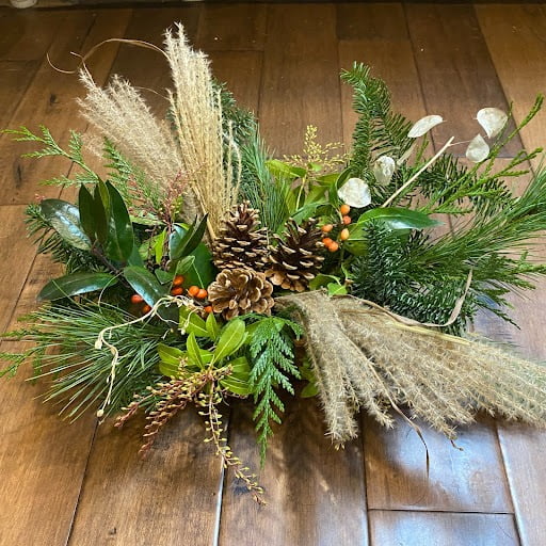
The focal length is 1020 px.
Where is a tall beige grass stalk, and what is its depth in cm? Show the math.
Location: (202, 127)
Endpoints: (178, 25), (217, 231)
Span in the image = sqrt((217 - 178)^2 + (231 - 25)^2) = 210 px
Physical span: about 22.2 cm
Distance = focal length * physical span / span in the image = 1020 * 22.2 / 210 = 107.8 cm
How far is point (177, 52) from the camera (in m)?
1.065
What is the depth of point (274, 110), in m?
1.613
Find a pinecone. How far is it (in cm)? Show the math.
Location: (296, 256)
Endpoints: (285, 288), (310, 219)
Span in the image = sqrt((310 - 285)^2 + (288 - 219)^2) = 73 px
Physical span: about 7.8 cm
Distance = focal length * physical span / span in the image = 1020 * 7.8 / 73 = 109.0 cm
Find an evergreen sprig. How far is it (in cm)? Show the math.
Location: (271, 371)
Endpoints: (262, 463), (276, 317)
Span in the image = sqrt((276 - 262)^2 + (463 - 317)^2) = 147 px
Physical span: about 14.8 cm
Distance = focal length * physical span / span in the image = 1020 * 14.8 / 147 = 102.7 cm
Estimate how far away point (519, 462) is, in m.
1.082
